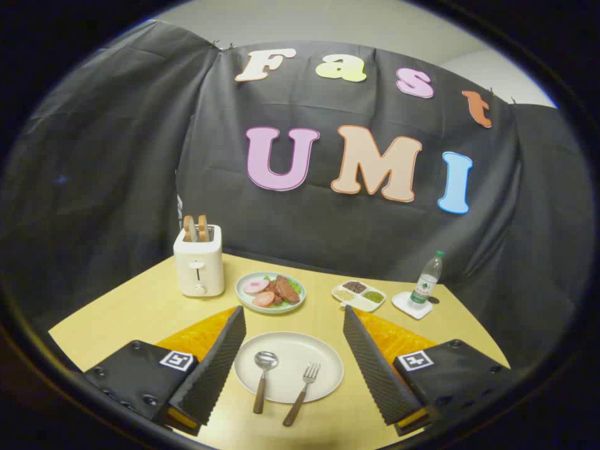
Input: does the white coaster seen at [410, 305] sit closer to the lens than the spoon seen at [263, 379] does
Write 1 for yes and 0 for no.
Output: 0
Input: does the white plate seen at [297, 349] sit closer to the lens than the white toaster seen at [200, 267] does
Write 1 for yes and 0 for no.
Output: 1
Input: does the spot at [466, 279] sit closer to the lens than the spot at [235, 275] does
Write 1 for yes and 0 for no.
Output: 0
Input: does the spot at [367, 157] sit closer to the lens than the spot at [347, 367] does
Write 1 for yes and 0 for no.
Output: 0
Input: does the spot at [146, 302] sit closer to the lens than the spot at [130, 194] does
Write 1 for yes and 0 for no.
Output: 1
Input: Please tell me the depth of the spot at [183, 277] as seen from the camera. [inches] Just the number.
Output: 18
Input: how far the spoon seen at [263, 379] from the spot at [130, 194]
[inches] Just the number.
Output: 37
